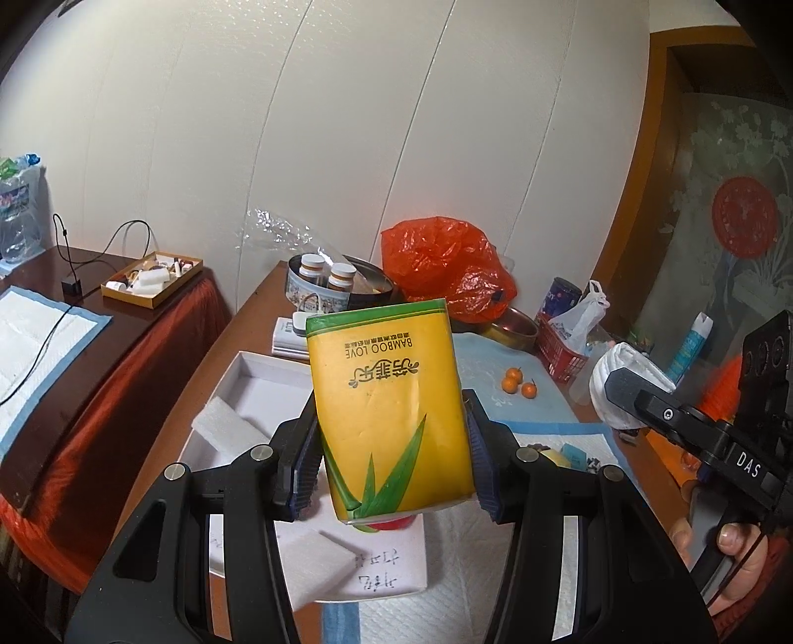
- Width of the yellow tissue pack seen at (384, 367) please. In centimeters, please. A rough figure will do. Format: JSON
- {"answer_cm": 5}
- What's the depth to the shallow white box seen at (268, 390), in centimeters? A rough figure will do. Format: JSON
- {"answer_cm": 41}
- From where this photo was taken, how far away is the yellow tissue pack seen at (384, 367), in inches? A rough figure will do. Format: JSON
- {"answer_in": 4}
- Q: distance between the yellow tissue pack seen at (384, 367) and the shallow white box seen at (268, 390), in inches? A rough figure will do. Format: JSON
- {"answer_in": 14}
